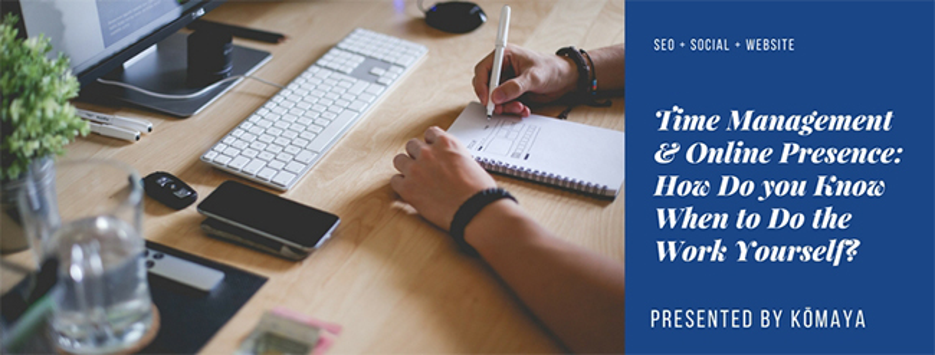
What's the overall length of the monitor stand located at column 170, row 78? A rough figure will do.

roughly 1 foot

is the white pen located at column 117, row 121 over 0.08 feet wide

no

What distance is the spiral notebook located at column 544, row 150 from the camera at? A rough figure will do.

roughly 5 feet

